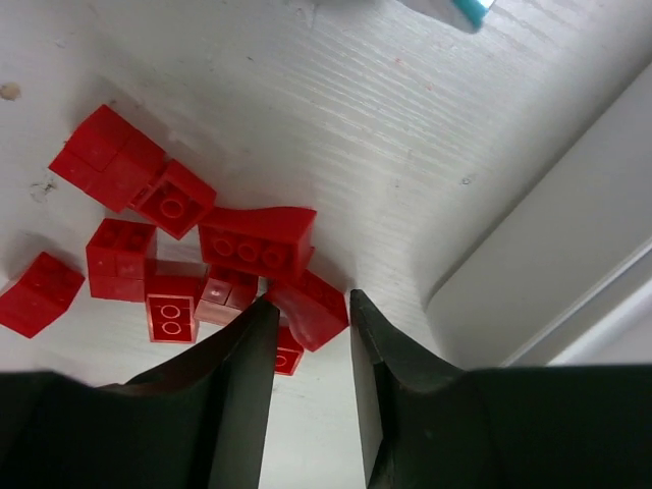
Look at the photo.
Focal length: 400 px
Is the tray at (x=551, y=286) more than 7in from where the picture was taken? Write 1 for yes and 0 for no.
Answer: 0
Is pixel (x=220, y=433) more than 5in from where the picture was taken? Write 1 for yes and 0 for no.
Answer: 0
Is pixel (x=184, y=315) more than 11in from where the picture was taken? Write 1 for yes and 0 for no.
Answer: 0
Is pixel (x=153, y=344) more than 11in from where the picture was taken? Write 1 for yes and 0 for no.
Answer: 0
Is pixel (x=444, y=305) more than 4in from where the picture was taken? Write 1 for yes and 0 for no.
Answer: 1
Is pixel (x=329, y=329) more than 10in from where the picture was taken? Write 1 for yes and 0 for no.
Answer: 0
